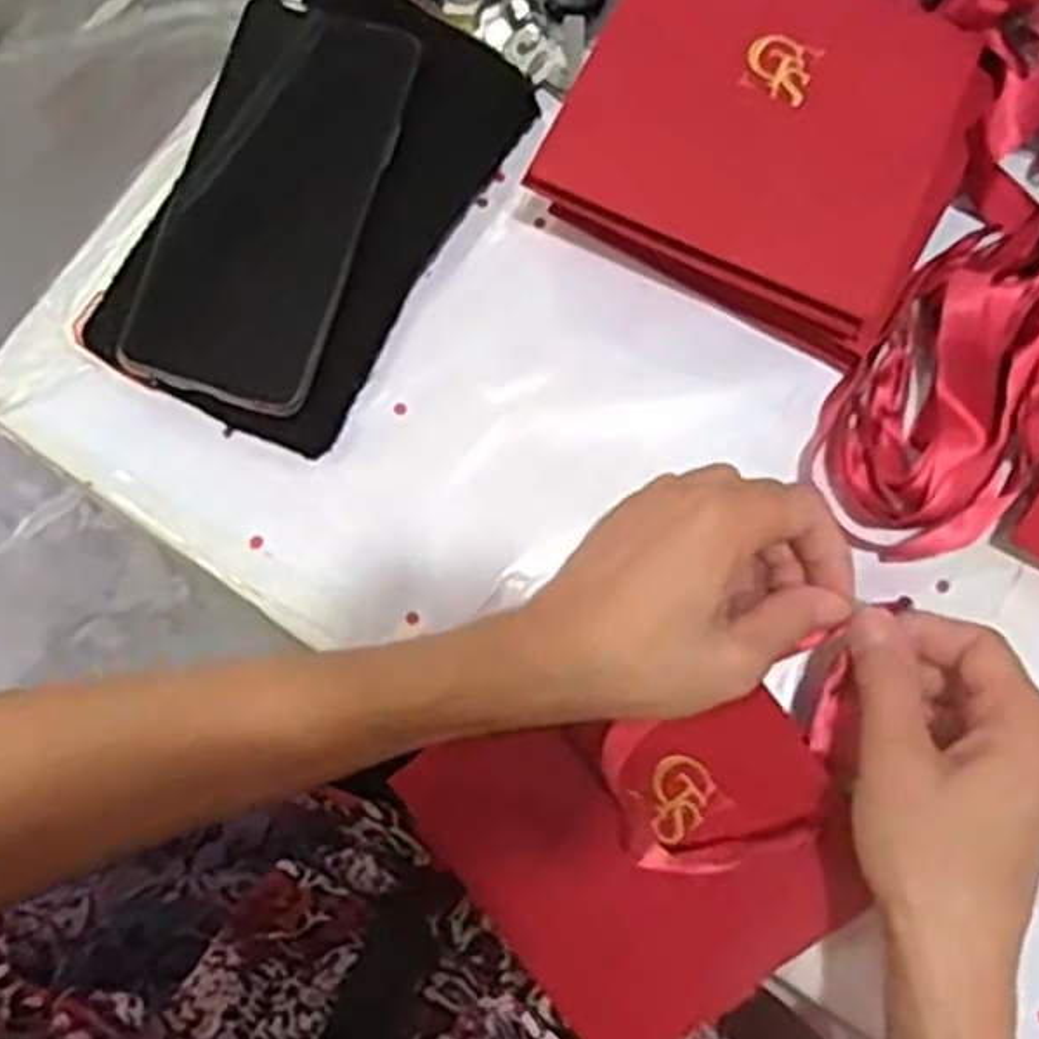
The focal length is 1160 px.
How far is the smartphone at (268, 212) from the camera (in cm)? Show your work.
Opposite edges: (335, 15), (203, 394)
Physical size across the view ≈ 16.6 cm
Size in pixels = √((335 − 203)² + (394 − 15)²) = 401 px
Distance = focal length × physical size ÷ size in pixels = 1160 × 16.6 ÷ 401 = 48.0 cm
